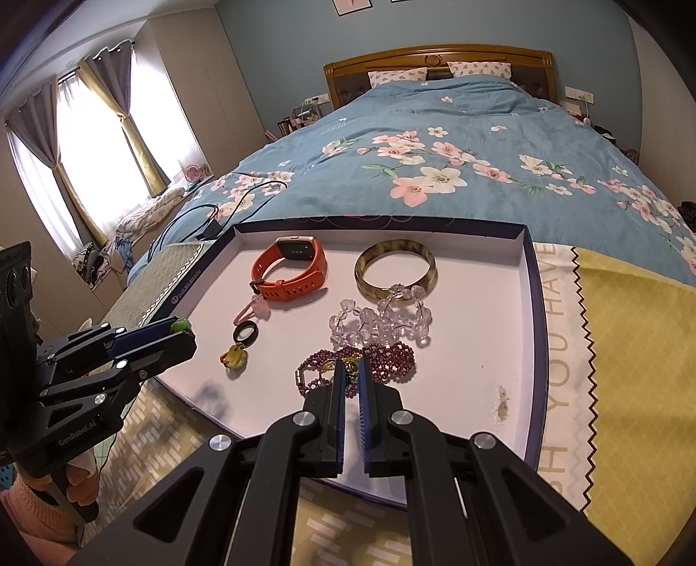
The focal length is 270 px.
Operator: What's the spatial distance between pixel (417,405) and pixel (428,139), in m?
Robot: 0.694m.
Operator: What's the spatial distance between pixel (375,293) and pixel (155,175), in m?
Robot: 2.616m.
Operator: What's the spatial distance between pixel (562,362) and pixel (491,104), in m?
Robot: 1.500m.
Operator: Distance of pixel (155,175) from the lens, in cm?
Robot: 174.7cm.
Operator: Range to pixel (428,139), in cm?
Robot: 59.7cm.
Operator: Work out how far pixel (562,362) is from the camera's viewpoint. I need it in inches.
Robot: 4.7in.
